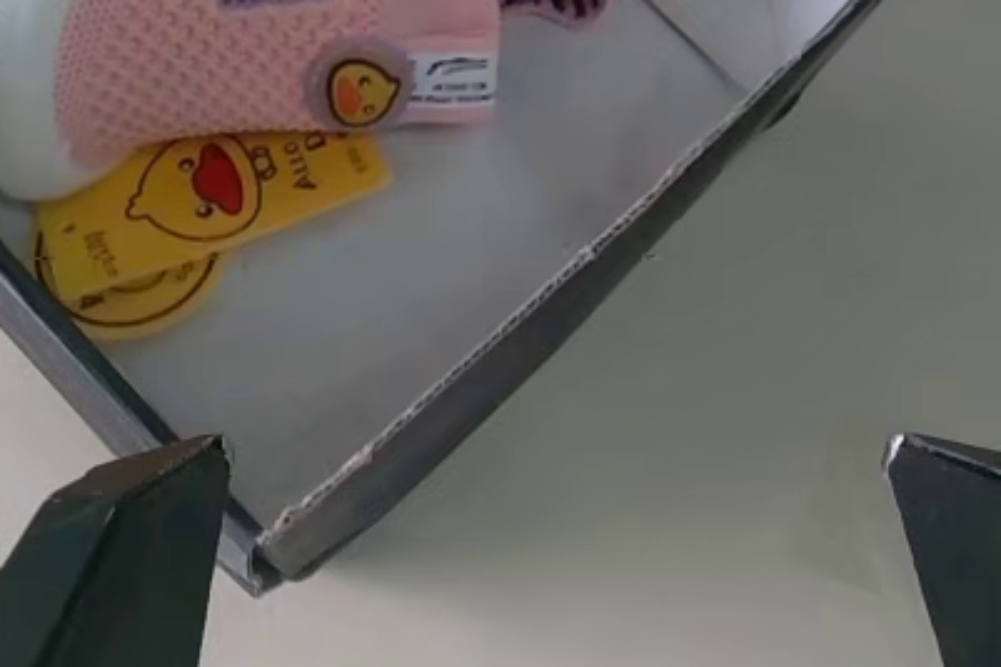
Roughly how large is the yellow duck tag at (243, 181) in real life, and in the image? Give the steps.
Real size ≈ 7.4 cm
Edge pixels: (46, 247), (370, 139)
Size in the image = √((370 - 46)² + (247 - 139)²) = 342 px
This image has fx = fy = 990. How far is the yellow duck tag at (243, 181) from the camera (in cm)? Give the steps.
Depth = focal length · real size / size in the image = 990 · 7.4 / 342 = 21.4 cm
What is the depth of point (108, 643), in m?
0.072
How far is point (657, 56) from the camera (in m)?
0.262
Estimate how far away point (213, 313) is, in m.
0.224
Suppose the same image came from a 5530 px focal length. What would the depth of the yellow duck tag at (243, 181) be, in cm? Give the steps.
Depth = focal length · real size / size in the image = 5530 · 7.4 / 342 = 119.7 cm
